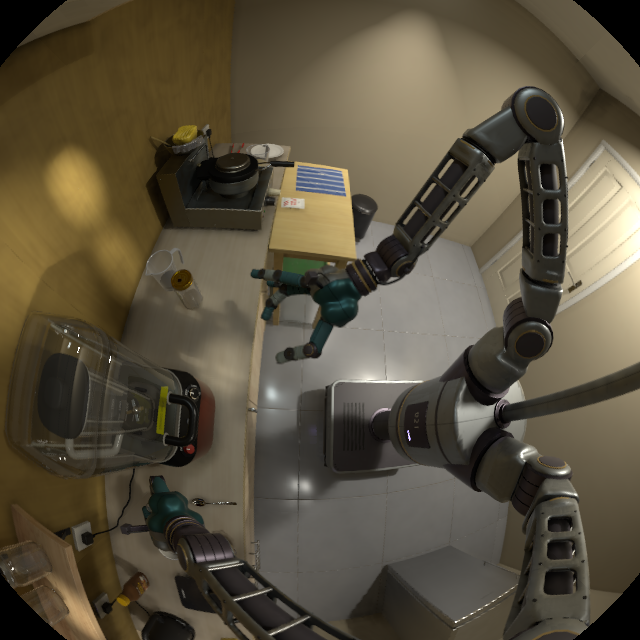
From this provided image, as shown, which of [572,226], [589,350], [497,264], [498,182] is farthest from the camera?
[497,264]

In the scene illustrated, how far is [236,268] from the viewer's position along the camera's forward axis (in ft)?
2.826

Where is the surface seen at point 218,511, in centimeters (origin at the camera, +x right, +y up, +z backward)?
(-30.1, -56.7, -52.9)

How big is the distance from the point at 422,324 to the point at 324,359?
2.932ft

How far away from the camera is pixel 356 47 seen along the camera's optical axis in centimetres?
82.7

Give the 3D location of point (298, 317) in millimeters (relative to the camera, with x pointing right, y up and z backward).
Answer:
(-154, 18, -1758)

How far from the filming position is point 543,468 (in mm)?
293

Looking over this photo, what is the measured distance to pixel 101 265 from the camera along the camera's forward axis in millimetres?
525

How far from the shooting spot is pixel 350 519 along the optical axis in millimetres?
1240

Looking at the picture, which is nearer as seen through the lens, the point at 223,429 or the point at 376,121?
the point at 223,429

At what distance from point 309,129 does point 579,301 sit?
2.448 metres

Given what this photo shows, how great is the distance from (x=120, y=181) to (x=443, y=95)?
195.4 centimetres

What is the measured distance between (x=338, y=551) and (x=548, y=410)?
1581 millimetres

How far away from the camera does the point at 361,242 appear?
7.115 feet

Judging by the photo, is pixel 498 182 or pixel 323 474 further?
pixel 498 182

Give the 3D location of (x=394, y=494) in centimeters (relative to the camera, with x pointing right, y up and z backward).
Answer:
(51.5, -120.6, -134.8)

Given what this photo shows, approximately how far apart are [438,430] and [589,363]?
1691 mm

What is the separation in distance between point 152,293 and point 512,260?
9.272 ft

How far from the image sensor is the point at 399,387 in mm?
1384

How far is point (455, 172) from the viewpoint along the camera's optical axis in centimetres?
34.8

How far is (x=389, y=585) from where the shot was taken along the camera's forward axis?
0.941 m

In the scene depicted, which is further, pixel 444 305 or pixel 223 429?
pixel 444 305

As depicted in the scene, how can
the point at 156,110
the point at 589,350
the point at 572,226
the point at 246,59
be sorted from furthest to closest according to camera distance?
the point at 572,226 → the point at 589,350 → the point at 246,59 → the point at 156,110
